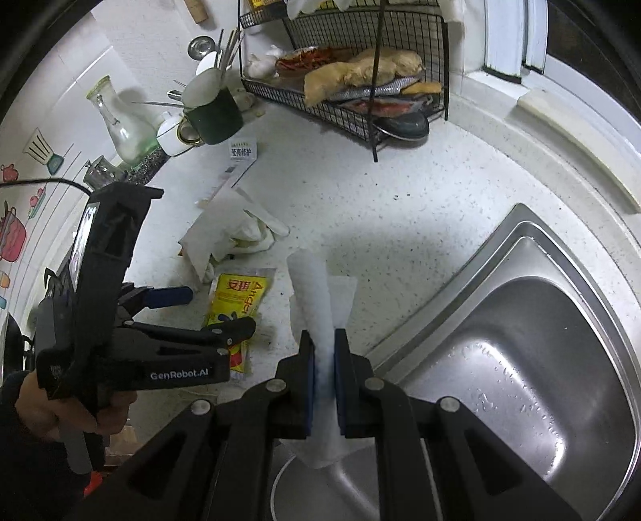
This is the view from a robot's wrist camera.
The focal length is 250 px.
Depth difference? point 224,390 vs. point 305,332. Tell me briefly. Looks like 6.8 centimeters.
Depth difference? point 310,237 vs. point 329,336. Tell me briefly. Looks like 11.4 centimeters.
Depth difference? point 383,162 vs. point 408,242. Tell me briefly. Looks like 4.3 centimeters.
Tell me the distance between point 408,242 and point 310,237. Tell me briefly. It's about 8.8 centimeters.
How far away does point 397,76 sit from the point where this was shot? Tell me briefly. Maybe 20.8 centimeters.
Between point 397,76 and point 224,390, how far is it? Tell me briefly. Roughly 38.0 centimeters.
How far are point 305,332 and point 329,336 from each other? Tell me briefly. I get 1.3 centimeters.
